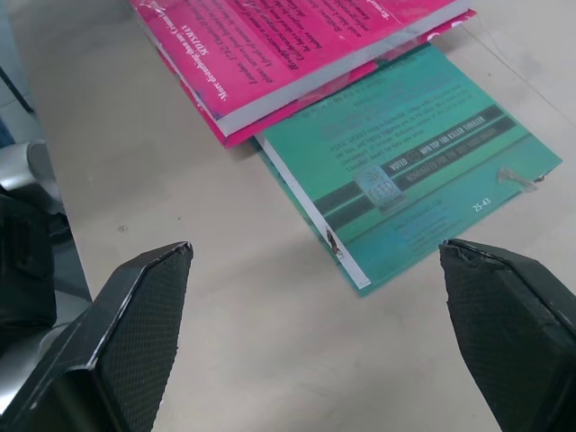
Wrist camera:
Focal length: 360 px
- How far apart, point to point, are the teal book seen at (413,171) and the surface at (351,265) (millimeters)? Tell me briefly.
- Roughly 74 millimetres in a straight line.
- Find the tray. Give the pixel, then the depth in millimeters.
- I don't see the tray anywhere in the frame.
